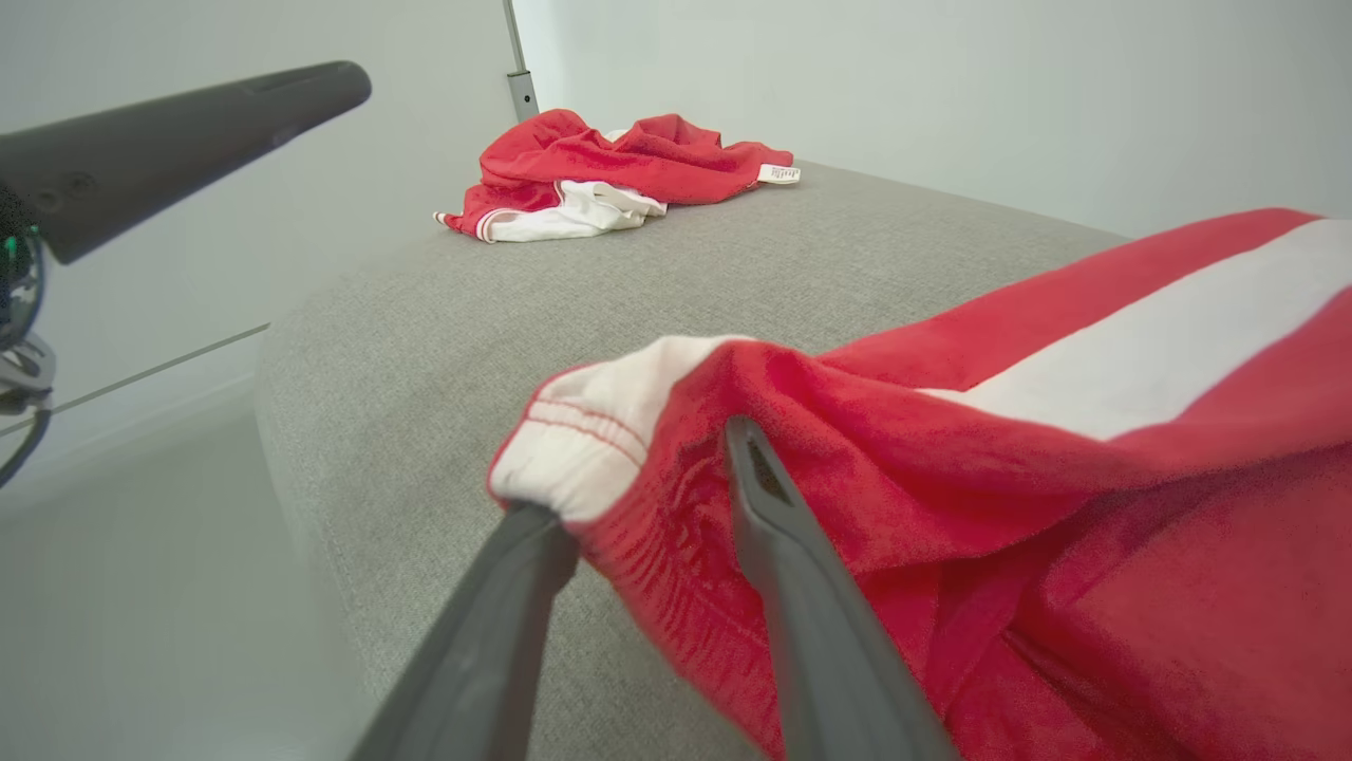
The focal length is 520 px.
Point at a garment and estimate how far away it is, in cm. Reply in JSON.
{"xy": [575, 183], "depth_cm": 37.3}
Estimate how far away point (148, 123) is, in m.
0.110
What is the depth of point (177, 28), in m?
0.647
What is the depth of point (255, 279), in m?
0.837
